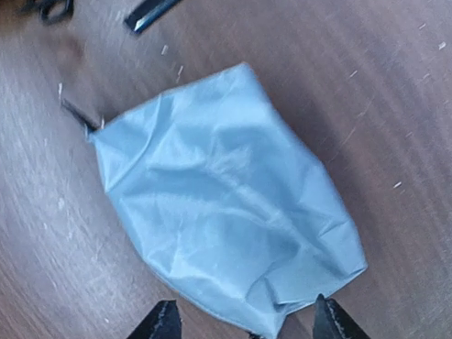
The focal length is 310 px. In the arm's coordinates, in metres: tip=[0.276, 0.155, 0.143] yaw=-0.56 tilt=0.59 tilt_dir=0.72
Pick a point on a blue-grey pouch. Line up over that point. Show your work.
Blue-grey pouch: pixel (236, 215)
Spot straight below the gripper: (221, 266)
Offset right in the picture ≈ 0.009 m
Offset up in the picture ≈ 0.029 m
Picture right, in the arm's axes = (cos(yaw), sin(yaw)) = (cos(-0.56), sin(-0.56)) = (0.847, -0.531)
Picture up, in the arm's axes = (-sin(yaw), cos(yaw)) = (0.531, 0.847)
Move = offset right * picture right + offset up * picture up = 0.009 * (0.847, -0.531) + 0.029 * (0.531, 0.847) = (0.023, 0.020) m
New position = tip + move = (0.276, 0.155) + (0.023, 0.020) = (0.299, 0.175) m
Length of the move = sqrt(0.023^2 + 0.020^2) = 0.030 m
Lined up before moving (within 0.02 m)? 0.030 >= 0.02, so no
